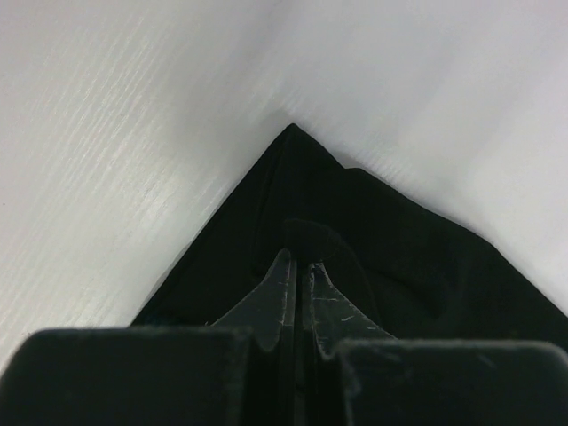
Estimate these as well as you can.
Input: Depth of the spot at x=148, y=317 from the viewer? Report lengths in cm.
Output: 20.4
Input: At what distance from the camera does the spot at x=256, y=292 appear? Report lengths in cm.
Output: 10.2
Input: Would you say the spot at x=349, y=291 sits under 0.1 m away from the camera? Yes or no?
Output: No.
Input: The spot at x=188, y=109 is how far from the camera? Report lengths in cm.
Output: 17.2
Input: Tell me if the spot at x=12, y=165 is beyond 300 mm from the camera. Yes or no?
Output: No.
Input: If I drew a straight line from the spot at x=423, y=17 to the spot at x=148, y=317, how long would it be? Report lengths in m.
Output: 0.199
